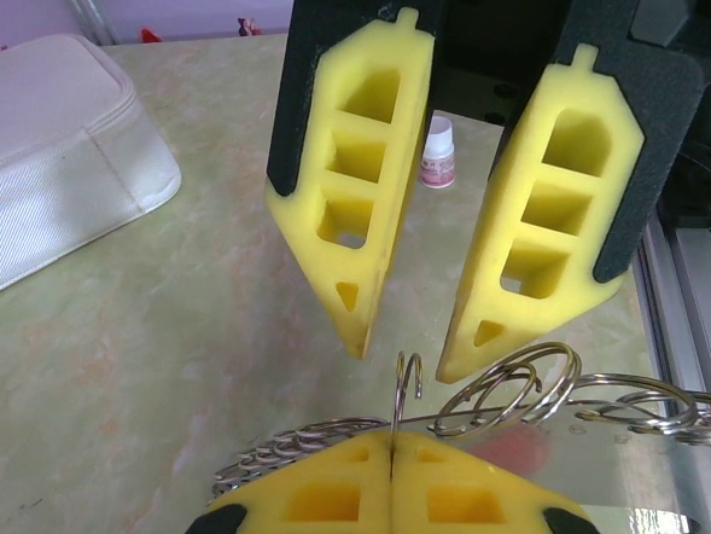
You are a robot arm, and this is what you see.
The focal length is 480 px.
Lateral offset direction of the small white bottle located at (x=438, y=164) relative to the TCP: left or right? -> right
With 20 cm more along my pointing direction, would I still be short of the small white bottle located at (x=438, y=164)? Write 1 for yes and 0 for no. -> 1
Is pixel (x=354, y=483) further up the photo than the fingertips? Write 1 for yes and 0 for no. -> 0
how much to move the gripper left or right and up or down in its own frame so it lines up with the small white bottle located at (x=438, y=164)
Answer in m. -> right: 0.034 m, down: 0.031 m
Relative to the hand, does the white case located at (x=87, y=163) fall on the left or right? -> left
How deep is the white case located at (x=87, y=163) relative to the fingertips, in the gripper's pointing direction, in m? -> roughly 0.290 m
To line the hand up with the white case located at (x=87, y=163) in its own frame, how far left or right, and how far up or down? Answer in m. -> left: 0.239 m, down: 0.028 m
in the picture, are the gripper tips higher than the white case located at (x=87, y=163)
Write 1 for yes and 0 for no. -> 0
